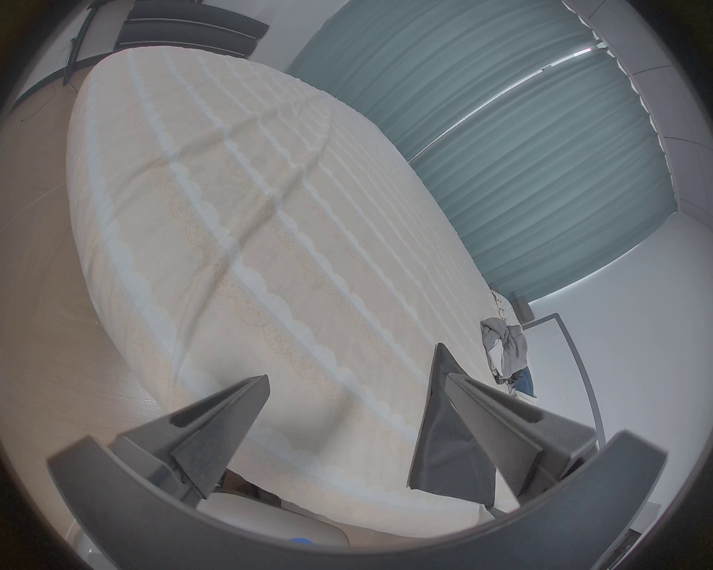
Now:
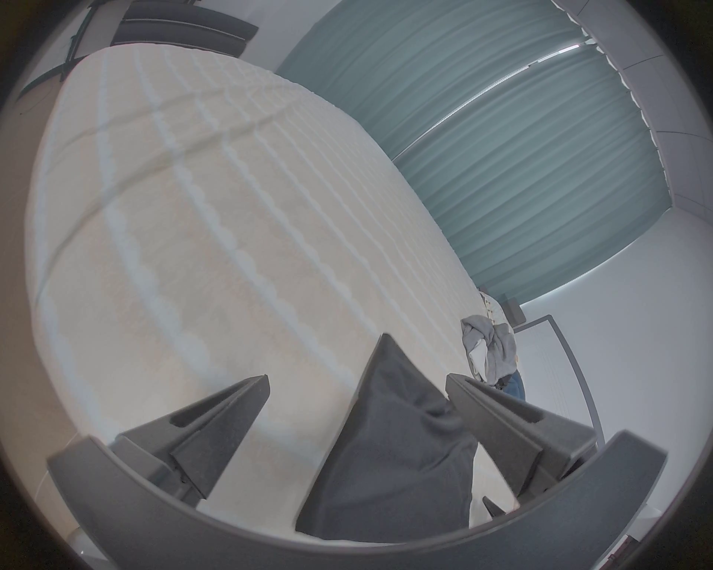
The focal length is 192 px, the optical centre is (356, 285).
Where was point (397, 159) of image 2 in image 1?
[413, 160]
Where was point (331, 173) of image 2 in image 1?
[380, 197]
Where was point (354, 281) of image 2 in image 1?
[416, 303]
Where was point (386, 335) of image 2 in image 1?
[440, 344]
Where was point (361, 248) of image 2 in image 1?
[414, 271]
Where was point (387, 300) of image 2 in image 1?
[435, 315]
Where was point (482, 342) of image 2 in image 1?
[499, 342]
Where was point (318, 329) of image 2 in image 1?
[404, 346]
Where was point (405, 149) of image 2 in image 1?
[422, 151]
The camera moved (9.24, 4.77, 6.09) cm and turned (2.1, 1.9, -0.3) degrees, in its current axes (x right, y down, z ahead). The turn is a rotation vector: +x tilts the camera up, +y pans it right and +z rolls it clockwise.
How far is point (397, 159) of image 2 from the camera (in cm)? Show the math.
Match in image 1: (413, 160)
Lens distortion: too large to triangulate
Depth ≈ 135.4 cm
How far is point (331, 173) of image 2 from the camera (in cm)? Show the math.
Match in image 1: (380, 197)
Lens distortion: too large to triangulate
Depth ≈ 36.0 cm
